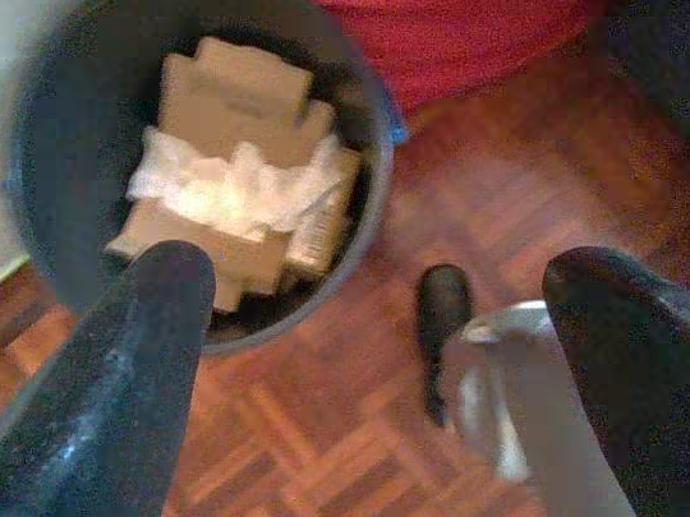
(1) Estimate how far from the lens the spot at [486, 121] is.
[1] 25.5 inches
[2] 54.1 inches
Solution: [1]
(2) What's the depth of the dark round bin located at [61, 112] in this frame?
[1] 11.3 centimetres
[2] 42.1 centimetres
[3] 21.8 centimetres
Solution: [2]
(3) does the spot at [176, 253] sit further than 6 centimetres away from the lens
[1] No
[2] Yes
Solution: [2]
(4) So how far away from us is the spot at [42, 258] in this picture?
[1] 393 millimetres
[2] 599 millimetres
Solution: [1]
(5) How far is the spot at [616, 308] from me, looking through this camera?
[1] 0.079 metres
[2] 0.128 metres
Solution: [1]
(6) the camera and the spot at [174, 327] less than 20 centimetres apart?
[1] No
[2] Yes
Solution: [2]
